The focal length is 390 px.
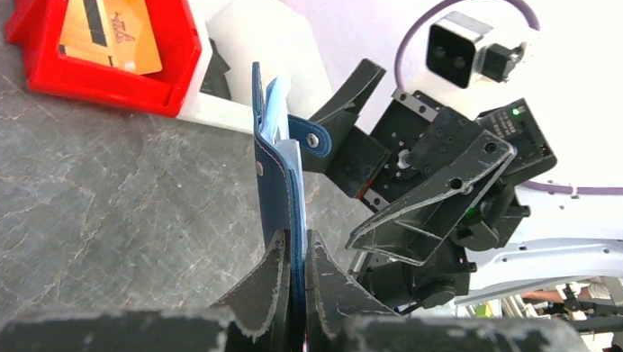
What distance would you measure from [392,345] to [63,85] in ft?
1.011

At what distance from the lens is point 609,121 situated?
0.648 meters

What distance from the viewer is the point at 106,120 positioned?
0.326m

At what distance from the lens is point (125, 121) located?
342 mm

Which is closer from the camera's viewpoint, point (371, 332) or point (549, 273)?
point (371, 332)

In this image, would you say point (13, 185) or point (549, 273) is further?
point (549, 273)

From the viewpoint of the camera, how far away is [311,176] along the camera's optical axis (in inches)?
22.52

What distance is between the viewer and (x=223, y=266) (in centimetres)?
36.5

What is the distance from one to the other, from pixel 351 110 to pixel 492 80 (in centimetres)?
10.4

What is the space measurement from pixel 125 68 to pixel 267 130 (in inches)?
9.32

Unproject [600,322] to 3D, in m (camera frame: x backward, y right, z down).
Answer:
(-1.220, 0.916, 0.465)

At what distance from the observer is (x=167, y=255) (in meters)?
0.320

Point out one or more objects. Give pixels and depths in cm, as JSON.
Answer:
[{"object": "orange card", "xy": [109, 33], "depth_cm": 33.8}, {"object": "red tray", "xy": [95, 85], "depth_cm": 28.9}]

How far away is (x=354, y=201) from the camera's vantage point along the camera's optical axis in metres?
0.656

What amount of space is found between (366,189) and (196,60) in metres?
0.185

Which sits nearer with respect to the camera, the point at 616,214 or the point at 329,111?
the point at 329,111

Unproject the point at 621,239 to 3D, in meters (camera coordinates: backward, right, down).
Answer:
(-0.415, 0.331, 0.067)

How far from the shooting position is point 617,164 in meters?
0.669
